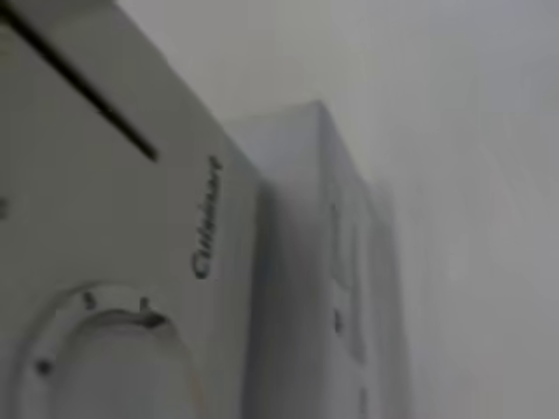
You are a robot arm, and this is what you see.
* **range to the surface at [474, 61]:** 28.5 centimetres
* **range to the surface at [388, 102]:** 29.3 centimetres
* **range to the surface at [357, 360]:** 19.3 centimetres
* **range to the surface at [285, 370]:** 16.7 centimetres
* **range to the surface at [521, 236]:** 22.3 centimetres
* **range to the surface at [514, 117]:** 25.7 centimetres
